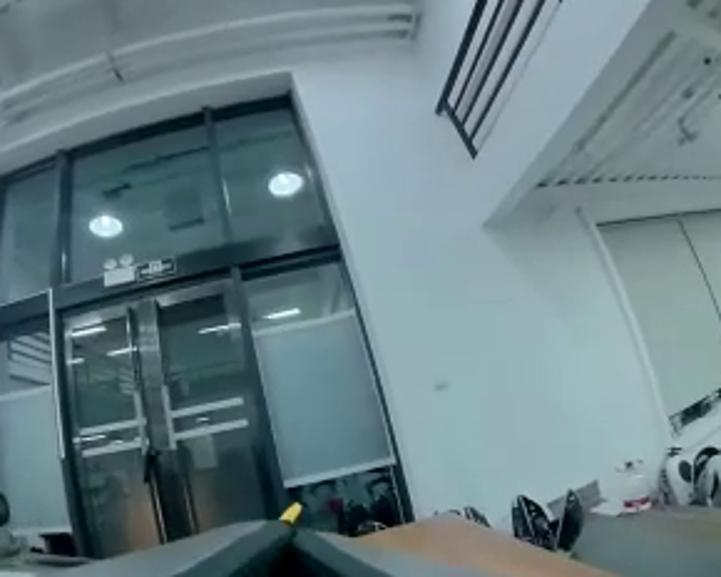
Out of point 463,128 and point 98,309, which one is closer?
point 98,309

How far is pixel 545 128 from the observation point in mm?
2161

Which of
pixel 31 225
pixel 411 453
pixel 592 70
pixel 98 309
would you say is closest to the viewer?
pixel 592 70

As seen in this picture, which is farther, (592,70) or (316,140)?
(316,140)

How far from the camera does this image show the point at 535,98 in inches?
84.95

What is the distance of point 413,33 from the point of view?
3658 mm

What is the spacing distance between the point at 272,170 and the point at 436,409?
2.535 metres

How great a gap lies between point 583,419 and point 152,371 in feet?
10.739

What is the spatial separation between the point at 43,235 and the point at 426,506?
13.317 ft

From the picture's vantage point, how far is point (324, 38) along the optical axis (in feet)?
11.500

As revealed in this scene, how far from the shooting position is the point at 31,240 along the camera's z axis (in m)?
2.838

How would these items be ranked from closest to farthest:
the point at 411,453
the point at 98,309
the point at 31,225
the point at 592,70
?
the point at 592,70 < the point at 411,453 < the point at 98,309 < the point at 31,225

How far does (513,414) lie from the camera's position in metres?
2.524

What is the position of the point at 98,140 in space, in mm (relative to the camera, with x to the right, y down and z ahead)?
(-2614, -1617, 3233)

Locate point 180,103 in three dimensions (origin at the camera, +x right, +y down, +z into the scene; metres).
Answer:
(-1.695, -1.874, 3.300)

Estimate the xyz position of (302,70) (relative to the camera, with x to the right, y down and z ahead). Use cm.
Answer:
(-51.4, -215.1, 347.9)

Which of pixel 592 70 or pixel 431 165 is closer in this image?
pixel 592 70

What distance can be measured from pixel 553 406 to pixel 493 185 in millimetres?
1669

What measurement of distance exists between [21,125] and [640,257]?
6368mm

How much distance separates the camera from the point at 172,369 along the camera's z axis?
8.347 ft

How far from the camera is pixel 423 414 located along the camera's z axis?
8.018 feet

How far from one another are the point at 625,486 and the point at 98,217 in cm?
494.1

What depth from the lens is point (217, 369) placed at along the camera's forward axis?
2.599m
